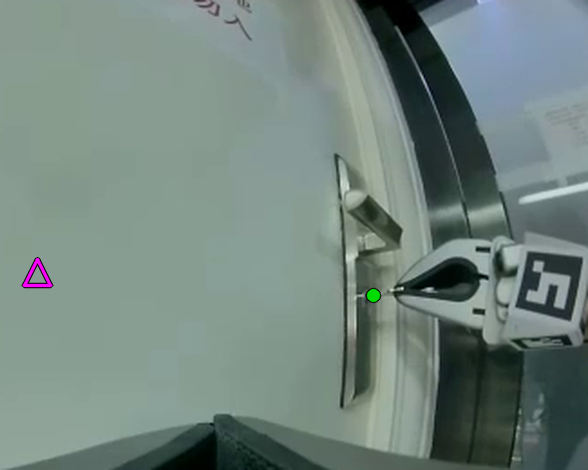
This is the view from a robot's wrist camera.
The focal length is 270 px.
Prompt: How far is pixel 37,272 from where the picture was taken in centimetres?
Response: 10.1

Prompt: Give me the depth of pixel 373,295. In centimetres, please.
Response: 38.2

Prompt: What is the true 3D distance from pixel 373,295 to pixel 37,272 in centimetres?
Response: 37.8

